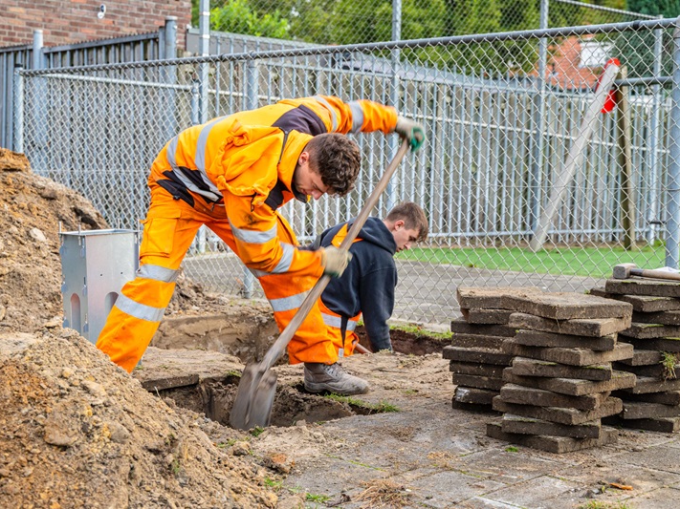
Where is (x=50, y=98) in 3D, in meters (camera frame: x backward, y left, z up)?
(-10.49, 3.38, 1.82)

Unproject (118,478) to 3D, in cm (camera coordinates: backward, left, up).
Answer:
(-306, 75, -76)

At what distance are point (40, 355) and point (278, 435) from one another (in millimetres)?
1217

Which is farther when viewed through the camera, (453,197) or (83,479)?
(453,197)

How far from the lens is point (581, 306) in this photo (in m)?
4.19

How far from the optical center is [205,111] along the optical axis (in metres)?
8.57

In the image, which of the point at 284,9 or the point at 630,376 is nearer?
the point at 630,376

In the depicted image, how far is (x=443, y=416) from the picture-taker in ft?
15.5

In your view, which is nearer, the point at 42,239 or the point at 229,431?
the point at 229,431

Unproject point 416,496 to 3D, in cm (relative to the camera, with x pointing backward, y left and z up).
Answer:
(-343, -29, -92)

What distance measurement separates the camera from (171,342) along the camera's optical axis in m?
7.25

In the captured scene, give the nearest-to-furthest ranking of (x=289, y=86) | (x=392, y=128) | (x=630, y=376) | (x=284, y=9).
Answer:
(x=630, y=376) → (x=392, y=128) → (x=289, y=86) → (x=284, y=9)

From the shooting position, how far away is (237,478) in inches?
137

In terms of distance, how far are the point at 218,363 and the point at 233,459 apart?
2.42m

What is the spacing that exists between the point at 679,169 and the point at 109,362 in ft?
12.4

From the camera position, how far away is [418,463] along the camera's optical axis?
12.7ft

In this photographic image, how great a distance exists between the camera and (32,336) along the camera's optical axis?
14.6 feet

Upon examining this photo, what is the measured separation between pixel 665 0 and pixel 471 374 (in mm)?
19009

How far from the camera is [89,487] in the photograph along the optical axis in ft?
9.82

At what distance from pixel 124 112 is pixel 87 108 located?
0.43 metres

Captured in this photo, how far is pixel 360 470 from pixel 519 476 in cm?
66

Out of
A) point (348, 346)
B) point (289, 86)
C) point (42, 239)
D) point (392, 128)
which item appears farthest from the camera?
point (289, 86)

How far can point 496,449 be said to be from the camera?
4.13m
